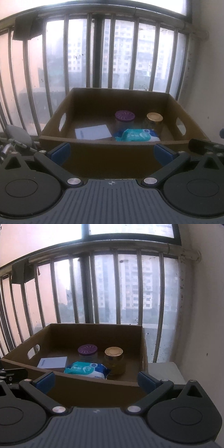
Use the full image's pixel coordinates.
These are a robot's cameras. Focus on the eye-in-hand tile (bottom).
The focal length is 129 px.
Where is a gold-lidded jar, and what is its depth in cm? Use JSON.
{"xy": [114, 360], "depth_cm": 37.0}
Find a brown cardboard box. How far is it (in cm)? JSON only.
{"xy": [80, 388], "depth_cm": 22.3}
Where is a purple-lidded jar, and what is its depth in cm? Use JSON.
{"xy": [88, 349], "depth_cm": 43.3}
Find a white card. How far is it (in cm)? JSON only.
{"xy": [52, 362], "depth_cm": 40.2}
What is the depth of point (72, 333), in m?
0.50
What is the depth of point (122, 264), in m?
0.57
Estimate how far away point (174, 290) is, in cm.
57.9
